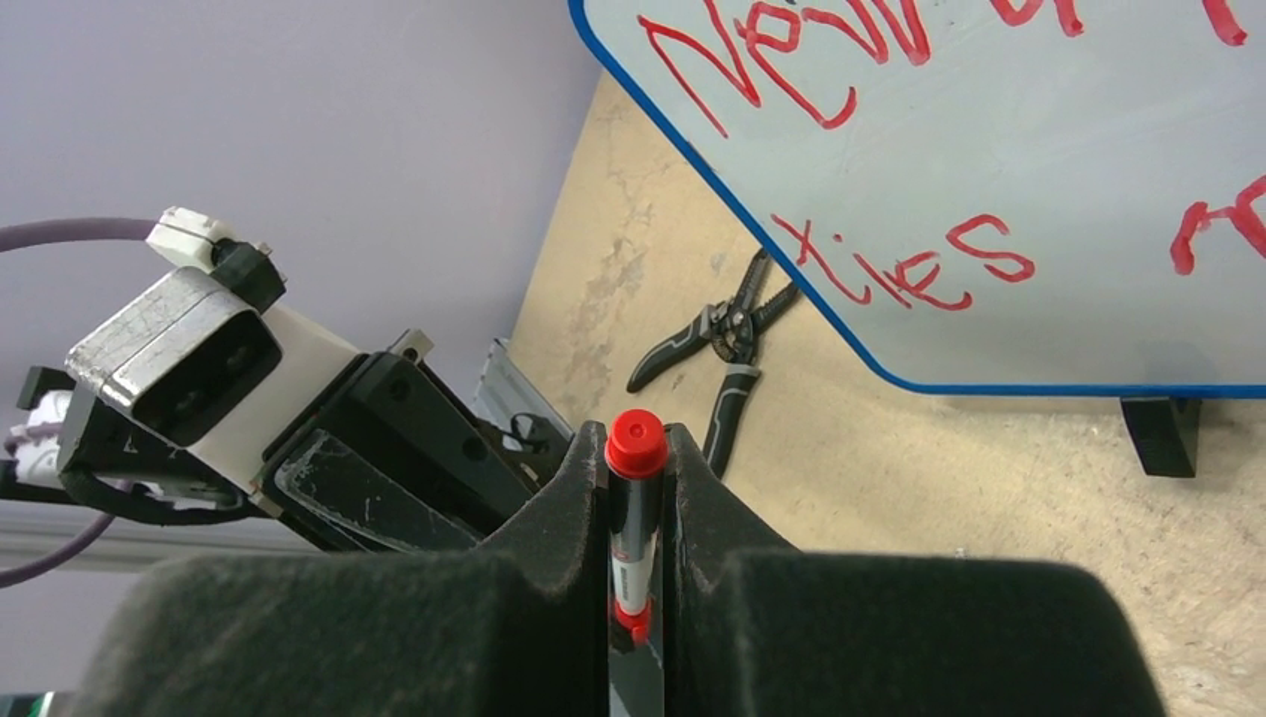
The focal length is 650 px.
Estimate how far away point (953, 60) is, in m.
0.15
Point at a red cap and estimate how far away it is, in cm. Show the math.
Location: (635, 439)
Edge pixels: (606, 444), (666, 444)
Apparent size = 666 - 606 = 60 px
True size ≈ 1.1 cm
Distance = focal length × true size / apparent size = 650 × 1.1 / 60 = 11.9 cm
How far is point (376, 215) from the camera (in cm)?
67.6
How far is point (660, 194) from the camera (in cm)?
54.2
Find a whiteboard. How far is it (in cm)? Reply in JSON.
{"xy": [983, 157], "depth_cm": 17.0}
